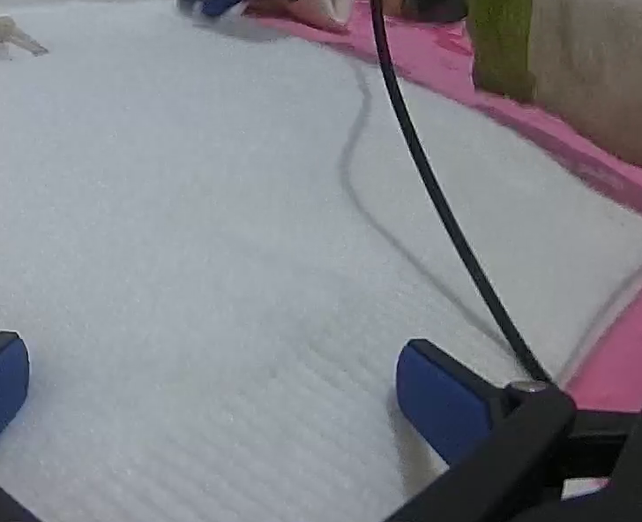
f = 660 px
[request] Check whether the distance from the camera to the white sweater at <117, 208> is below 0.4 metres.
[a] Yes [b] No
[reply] a
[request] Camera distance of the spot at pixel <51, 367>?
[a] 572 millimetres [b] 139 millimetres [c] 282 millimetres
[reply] b
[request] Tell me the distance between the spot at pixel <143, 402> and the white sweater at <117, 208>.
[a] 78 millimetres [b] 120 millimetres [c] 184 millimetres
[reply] a
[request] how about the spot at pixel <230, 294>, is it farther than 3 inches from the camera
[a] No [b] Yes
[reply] b
